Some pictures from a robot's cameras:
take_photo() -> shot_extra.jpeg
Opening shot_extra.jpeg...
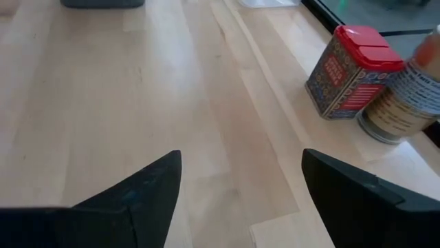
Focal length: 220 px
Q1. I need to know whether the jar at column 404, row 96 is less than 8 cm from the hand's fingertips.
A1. no

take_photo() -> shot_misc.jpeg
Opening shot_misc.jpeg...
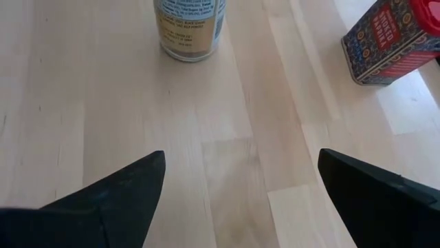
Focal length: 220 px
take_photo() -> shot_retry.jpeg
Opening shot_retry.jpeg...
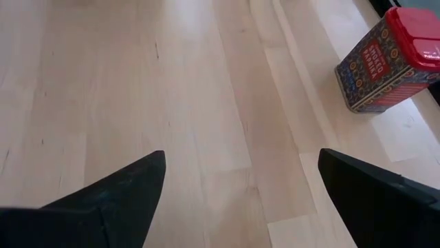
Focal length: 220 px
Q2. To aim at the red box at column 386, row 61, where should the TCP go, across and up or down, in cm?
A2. right: 13.8 cm; up: 4.0 cm

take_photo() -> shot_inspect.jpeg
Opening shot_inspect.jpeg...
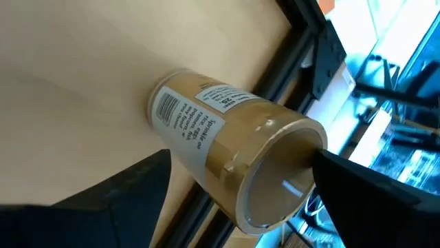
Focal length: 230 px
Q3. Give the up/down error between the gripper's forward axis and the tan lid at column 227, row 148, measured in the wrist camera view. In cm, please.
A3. up: 1.3 cm

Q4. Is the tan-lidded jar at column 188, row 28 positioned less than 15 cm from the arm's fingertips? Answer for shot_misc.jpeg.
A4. yes

